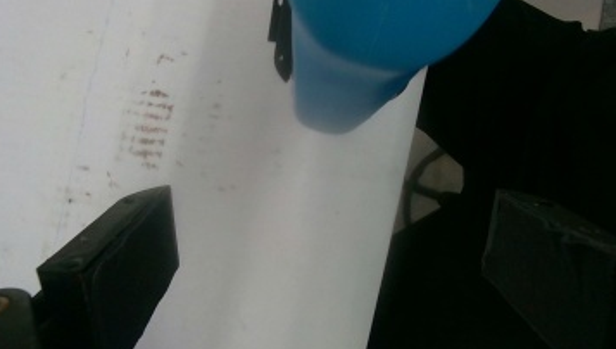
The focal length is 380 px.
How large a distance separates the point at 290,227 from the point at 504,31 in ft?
1.146

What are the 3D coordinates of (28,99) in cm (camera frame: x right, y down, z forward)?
(-25.4, -6.8, 32.8)

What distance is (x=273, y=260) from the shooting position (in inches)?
13.47

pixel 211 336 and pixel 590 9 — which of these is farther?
pixel 590 9

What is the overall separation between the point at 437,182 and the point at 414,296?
583 mm

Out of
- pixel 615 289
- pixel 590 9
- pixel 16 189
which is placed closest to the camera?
pixel 615 289

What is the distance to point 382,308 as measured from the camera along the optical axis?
1.531ft

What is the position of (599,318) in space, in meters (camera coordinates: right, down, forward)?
(0.049, 0.024, 0.065)

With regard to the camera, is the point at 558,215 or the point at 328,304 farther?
the point at 328,304

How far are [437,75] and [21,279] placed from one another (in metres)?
0.499

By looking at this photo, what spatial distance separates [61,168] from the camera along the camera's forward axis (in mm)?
328

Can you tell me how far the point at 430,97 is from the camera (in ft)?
1.623

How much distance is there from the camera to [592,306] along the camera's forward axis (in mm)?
66

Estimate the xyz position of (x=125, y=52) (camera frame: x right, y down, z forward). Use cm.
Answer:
(-16.8, -11.2, 33.7)

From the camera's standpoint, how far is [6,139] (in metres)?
0.325

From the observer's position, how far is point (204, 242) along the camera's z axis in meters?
0.337

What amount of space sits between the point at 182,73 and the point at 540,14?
17.51 inches

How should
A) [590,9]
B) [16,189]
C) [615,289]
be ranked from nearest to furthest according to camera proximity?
1. [615,289]
2. [16,189]
3. [590,9]

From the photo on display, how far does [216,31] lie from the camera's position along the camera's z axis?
1.134 ft

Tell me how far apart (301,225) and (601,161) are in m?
0.283

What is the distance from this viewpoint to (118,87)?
1.100 ft

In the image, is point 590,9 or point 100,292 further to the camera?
point 590,9

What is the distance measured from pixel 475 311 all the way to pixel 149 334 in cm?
35.9
